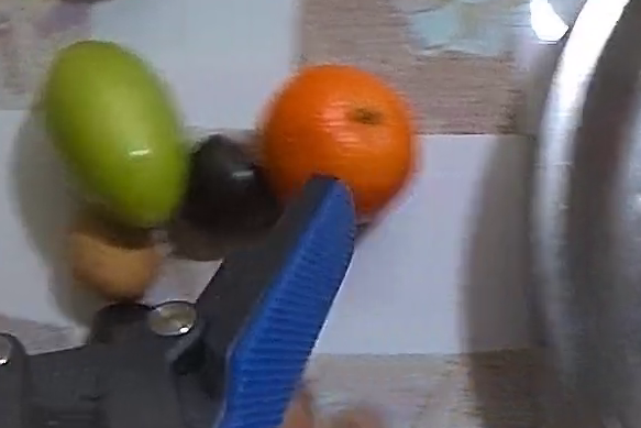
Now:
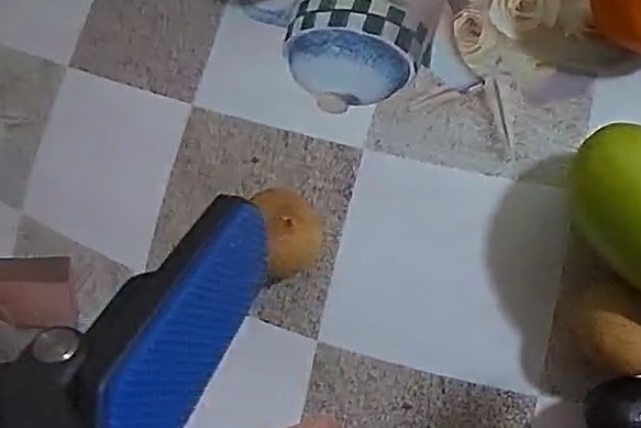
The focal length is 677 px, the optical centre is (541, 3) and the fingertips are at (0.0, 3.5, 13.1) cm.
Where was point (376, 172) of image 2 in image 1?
out of view
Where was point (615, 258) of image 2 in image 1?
[75, 178]
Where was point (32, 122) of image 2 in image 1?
out of view
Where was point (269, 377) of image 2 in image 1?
out of view
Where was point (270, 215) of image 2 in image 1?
out of view
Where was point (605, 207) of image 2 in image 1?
[60, 127]
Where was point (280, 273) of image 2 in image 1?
out of view
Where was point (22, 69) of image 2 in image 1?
out of view
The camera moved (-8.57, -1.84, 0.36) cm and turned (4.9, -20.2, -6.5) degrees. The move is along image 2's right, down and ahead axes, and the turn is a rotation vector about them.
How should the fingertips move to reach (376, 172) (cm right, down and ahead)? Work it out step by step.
Same point in image 1: out of view, so can't triangulate
Depth by eye: about 19.8 cm
Right of the camera: about -5.0 cm
Down from the camera: about 5.1 cm
From the fingertips = (right, down, depth) - fingertips = (-5.0, 5.1, 19.8) - (0.0, 3.5, 13.1) = (-5.0, 1.6, 6.7) cm
Would closing now pinch that exact spot? no
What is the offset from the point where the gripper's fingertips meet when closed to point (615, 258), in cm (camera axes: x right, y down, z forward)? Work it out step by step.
Same point in image 1: (75, 178)
Lens distortion: too large to triangulate
Depth by eye: about 15.8 cm
Right of the camera: about 1.8 cm
Down from the camera: about 6.3 cm
From the fingertips = (right, down, depth) - fingertips = (1.8, 6.3, 15.8) - (0.0, 3.5, 13.1) = (1.8, 2.8, 2.7) cm
Would closing now pinch that exact spot? no
